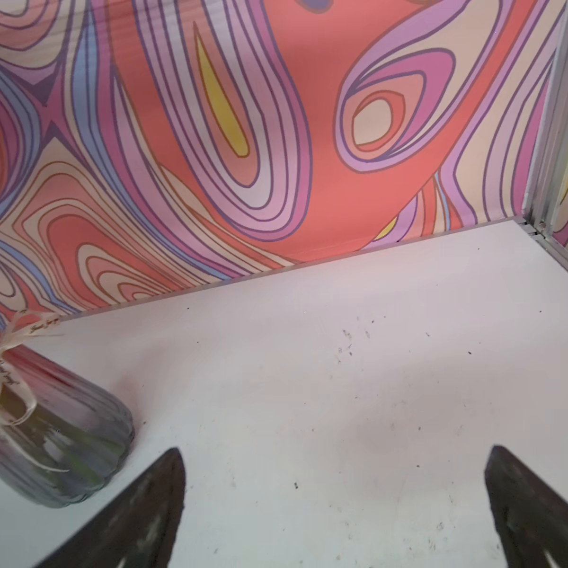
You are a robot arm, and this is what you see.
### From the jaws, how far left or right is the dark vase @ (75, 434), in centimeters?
Approximately 23.1 centimeters left.

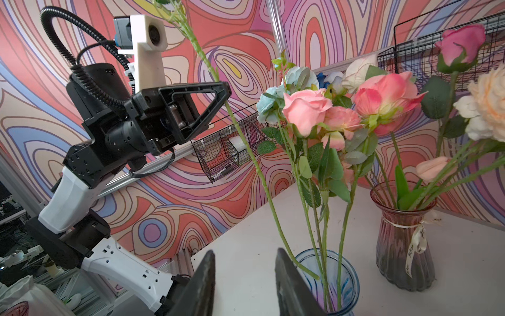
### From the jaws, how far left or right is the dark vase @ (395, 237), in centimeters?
Approximately 32.0 centimeters right.

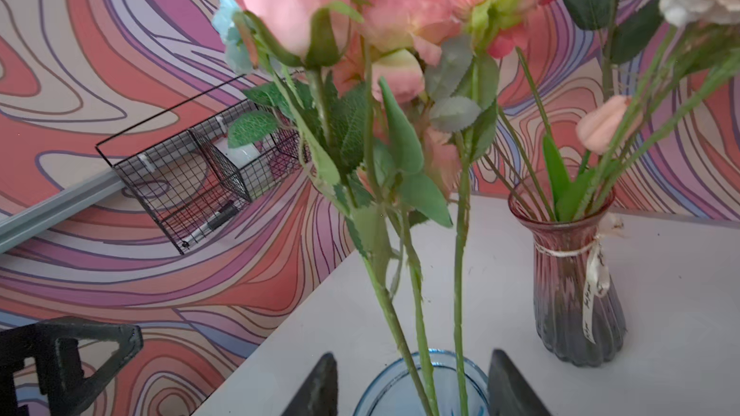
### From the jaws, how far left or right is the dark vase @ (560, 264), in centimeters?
Approximately 16.3 centimeters right.

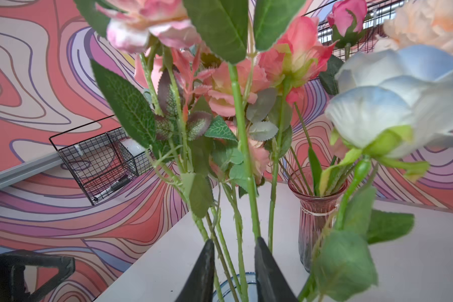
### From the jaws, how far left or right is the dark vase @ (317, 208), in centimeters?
Approximately 15.4 centimeters right.

